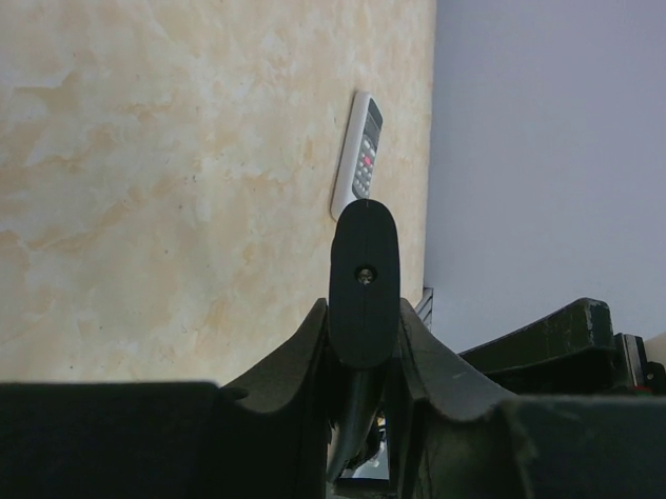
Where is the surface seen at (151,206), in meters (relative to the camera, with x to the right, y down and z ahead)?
(-0.093, -0.022, 0.241)

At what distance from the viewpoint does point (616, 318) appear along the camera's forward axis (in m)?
0.749

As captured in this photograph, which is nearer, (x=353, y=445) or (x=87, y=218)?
(x=353, y=445)

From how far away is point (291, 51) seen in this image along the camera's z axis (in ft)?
1.129

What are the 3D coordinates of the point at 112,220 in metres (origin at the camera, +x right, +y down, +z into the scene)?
(-0.103, -0.014, 0.221)

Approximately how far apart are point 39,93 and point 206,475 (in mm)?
196

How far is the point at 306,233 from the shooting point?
396mm

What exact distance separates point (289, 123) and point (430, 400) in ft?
1.004

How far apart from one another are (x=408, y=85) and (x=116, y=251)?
1.618 ft

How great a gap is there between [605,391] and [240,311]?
230 mm

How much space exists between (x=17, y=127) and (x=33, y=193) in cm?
2.5

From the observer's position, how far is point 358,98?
0.450 metres

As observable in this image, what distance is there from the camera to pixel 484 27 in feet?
2.433

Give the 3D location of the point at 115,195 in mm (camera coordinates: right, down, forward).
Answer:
(-102, -26, 222)

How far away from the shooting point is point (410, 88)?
0.628 meters

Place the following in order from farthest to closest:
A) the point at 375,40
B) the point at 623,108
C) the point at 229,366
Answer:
1. the point at 623,108
2. the point at 375,40
3. the point at 229,366

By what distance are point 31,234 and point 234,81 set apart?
0.502 feet

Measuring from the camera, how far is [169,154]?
0.248 meters

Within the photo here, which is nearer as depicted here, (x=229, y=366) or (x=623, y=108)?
(x=229, y=366)

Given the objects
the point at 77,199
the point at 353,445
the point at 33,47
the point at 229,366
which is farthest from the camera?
the point at 229,366

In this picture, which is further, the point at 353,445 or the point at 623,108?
the point at 623,108

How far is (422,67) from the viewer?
66.9cm

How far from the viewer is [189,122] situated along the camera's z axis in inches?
10.17
